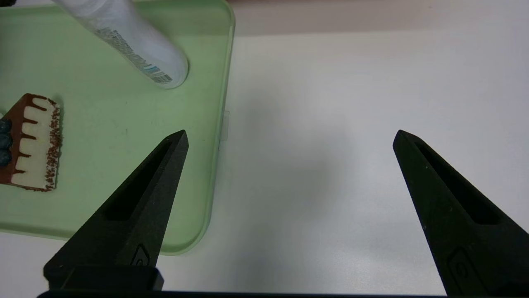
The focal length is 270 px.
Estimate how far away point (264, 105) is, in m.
0.265
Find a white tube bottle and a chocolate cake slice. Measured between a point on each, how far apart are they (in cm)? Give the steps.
White tube bottle: at (109, 17), depth ≈ 18.3 cm
Chocolate cake slice: at (30, 131), depth ≈ 26.3 cm
Offset in the image plane ≈ 14.5 cm
Depth offset = 26.3 - 18.3 = 8.0 cm
Distance = √(offset in the image plane² + depth offset²) = √(14.5² + 8.0²) = 16.6 cm
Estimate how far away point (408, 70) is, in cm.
24.7
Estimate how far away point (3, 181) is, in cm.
24.5
